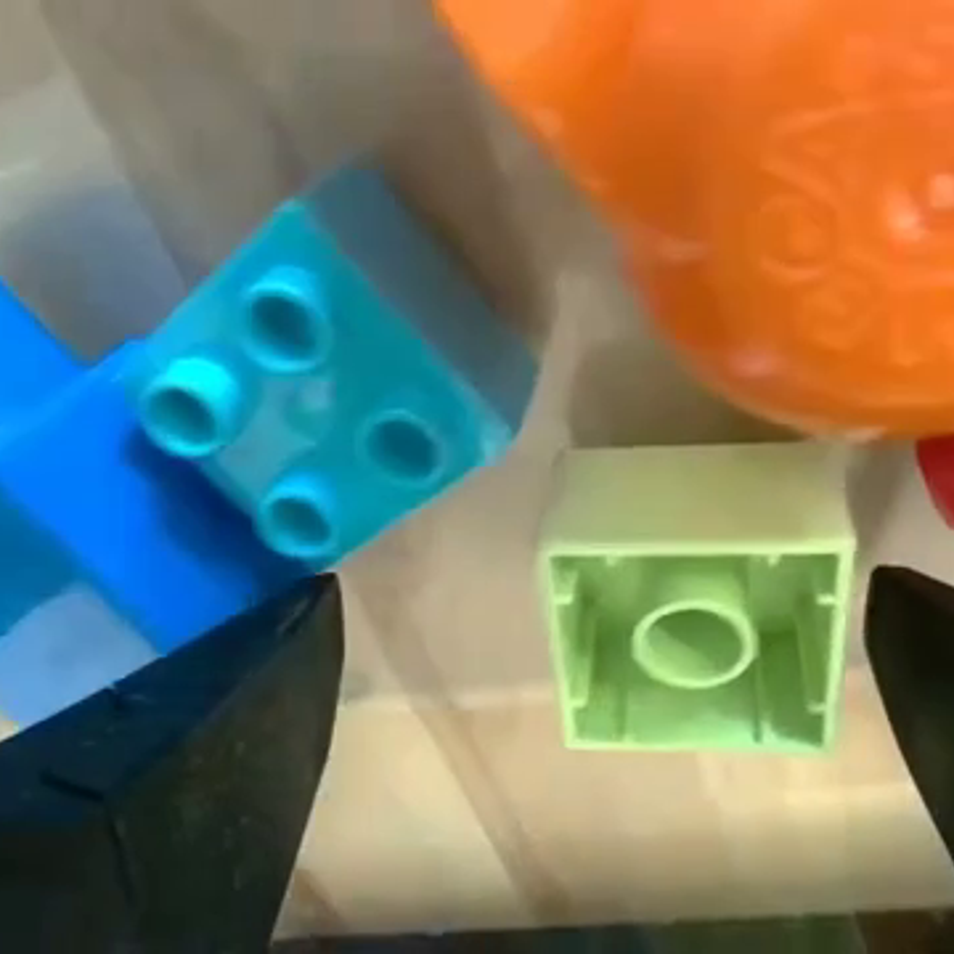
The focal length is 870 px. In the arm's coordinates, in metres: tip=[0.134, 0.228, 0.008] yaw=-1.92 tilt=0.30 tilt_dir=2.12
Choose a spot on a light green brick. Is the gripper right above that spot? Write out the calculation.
Light green brick: at (700, 632)
Where the gripper would land: (628, 620)
Offset right in the image ≈ 0.009 m
Offset up in the image ≈ 0.004 m
Image right, in the arm's axes = (cos(yaw), sin(yaw)) = (cos(-1.92), sin(-1.92)) = (-0.342, -0.940)
Image up, in the arm's axes = (-sin(yaw), cos(yaw)) = (0.940, -0.342)
Move = offset right × image right + offset up × image up = 0.009 × (-0.342, -0.940) + 0.004 × (0.940, -0.342) = (0.001, -0.010) m
Goal = tip + move = (0.134, 0.228) + (0.001, -0.010) = (0.135, 0.218) m
Distance to move = √(0.001² + (-0.010)²) = 0.010 m
Lined up (within 0.02 m)? 0.010 < 0.02, so yes
